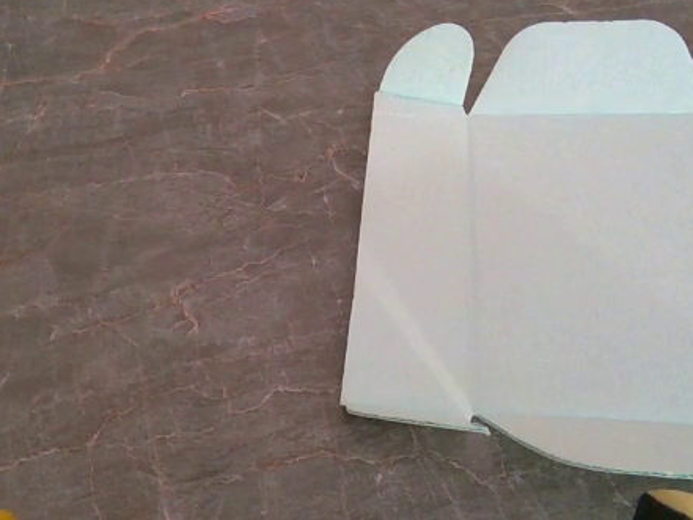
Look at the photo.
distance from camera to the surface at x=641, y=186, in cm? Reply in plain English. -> From the viewpoint of this photo, the surface at x=641, y=186 is 24.3 cm away.
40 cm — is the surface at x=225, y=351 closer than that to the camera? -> yes
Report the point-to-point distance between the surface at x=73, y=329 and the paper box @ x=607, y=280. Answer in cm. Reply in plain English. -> Measured point to point, the surface at x=73, y=329 and the paper box @ x=607, y=280 are 18.4 cm apart.
